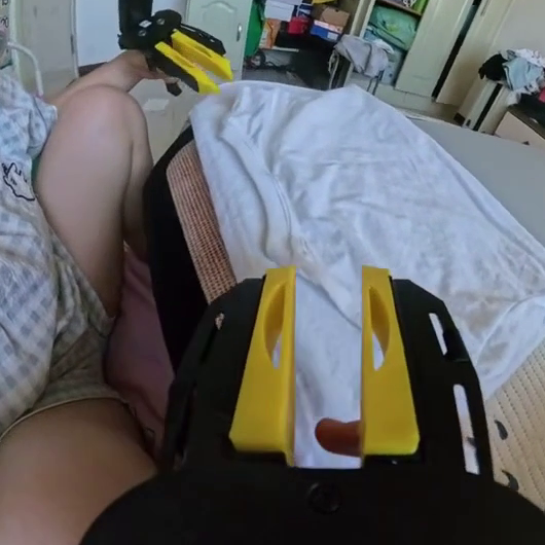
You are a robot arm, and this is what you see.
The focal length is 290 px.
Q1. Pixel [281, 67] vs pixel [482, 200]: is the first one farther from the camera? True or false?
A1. true

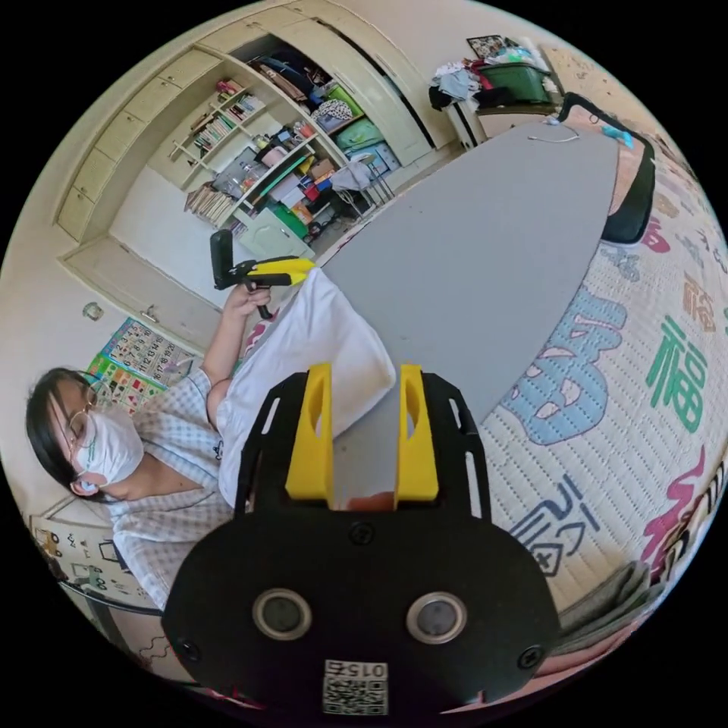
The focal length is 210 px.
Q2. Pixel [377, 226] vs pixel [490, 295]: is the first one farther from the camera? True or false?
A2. true

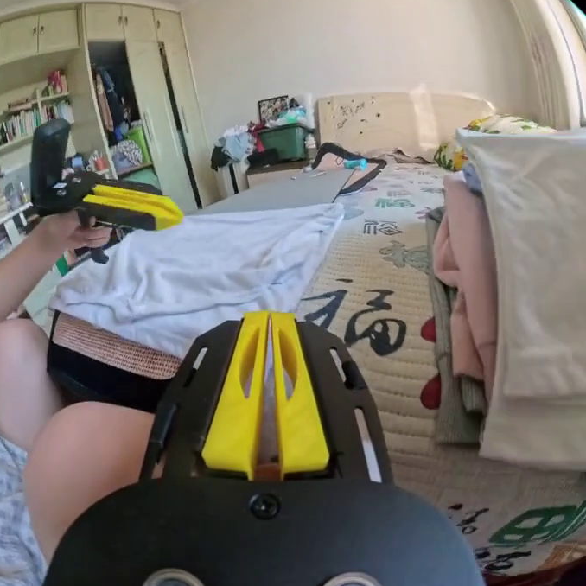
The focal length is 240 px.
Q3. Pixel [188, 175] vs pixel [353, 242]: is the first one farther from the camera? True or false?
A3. true

